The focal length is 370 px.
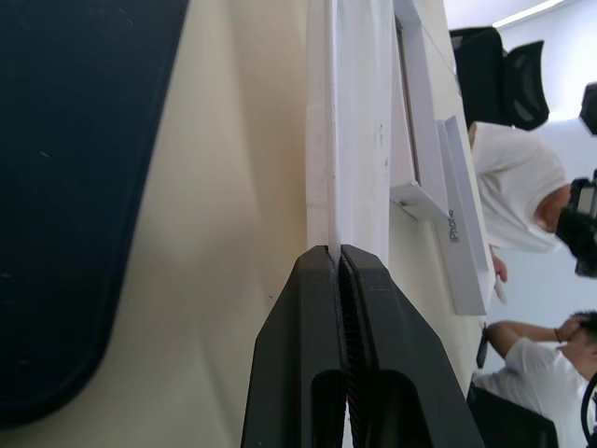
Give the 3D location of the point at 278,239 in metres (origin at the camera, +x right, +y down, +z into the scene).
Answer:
(-0.007, 0.005, 0.132)

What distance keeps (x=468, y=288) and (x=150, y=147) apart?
33.8 centimetres

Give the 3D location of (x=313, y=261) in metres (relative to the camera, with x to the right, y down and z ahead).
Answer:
(0.004, 0.009, 0.089)

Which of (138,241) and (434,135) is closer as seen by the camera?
(138,241)

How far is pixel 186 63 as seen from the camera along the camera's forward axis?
110 millimetres

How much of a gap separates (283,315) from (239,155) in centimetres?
6.7

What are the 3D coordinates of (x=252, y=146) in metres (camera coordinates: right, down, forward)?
(-0.016, -0.028, 0.128)

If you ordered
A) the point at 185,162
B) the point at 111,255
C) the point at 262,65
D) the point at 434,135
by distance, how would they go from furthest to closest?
the point at 434,135 → the point at 262,65 → the point at 185,162 → the point at 111,255

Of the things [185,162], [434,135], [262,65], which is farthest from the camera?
[434,135]

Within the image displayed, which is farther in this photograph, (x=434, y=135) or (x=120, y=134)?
(x=434, y=135)

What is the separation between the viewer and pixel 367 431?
0.064 metres

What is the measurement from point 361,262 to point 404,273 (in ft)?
0.620

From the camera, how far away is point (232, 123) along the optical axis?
0.122 m

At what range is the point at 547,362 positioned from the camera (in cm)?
101.1

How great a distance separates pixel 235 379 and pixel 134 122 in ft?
0.242

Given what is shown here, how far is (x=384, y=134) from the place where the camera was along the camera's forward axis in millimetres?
151

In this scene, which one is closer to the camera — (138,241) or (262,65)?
(138,241)

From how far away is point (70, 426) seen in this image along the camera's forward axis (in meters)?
0.068

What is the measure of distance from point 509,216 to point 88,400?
1.245 metres

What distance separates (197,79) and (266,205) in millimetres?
46

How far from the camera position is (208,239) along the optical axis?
10.5cm

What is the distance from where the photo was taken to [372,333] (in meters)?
0.063

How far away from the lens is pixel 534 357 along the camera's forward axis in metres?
1.031
